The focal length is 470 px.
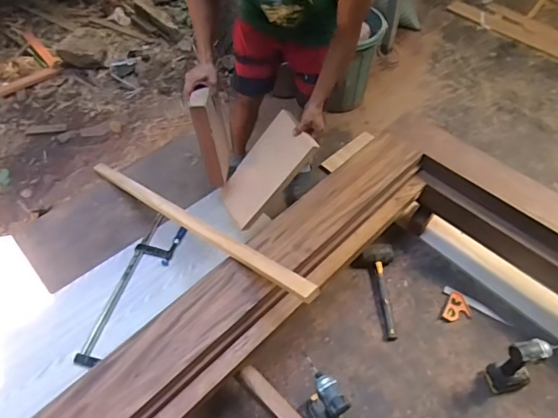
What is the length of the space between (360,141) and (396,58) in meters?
0.77

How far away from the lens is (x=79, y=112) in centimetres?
267.8

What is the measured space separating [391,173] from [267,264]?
58.5cm

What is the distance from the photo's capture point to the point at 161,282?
174.6 cm

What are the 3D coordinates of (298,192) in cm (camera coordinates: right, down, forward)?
(8.1, -7.1, 195.4)

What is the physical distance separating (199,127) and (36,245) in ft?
3.19

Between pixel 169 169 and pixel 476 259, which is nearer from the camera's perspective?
pixel 476 259

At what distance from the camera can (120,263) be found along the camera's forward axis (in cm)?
180.2

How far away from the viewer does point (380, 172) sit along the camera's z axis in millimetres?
1575

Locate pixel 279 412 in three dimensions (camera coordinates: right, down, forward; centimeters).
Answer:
(0.1, 54.4, 124.0)

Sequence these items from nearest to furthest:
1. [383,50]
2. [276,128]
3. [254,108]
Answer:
1. [276,128]
2. [254,108]
3. [383,50]

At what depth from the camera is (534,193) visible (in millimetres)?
1536

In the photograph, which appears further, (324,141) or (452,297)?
(324,141)

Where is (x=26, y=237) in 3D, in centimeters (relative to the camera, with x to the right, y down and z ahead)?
(-106.0, 12.2, 195.9)

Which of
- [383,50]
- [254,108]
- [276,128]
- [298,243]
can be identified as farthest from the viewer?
[383,50]

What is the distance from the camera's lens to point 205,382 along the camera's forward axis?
1243mm

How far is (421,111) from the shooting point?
8.115 feet

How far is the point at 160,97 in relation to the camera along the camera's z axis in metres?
2.73

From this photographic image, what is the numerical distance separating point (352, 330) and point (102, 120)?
184.6 cm

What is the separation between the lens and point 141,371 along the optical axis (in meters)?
1.19

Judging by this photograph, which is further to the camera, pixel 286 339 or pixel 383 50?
pixel 383 50

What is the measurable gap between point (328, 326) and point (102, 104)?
1931 mm

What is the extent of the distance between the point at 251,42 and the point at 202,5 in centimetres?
25.5
